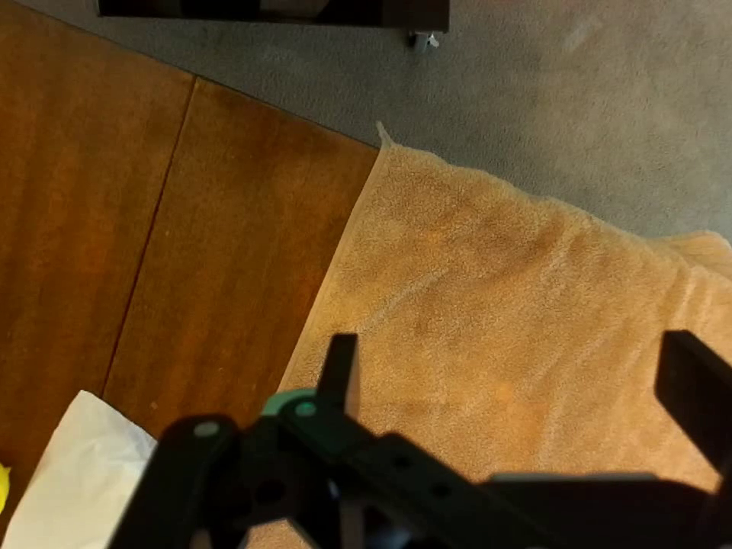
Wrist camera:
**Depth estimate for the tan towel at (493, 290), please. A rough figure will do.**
515 millimetres

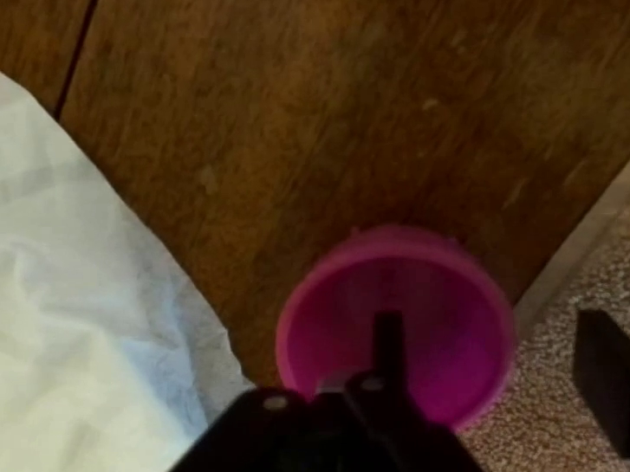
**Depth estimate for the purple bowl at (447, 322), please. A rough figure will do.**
173 millimetres

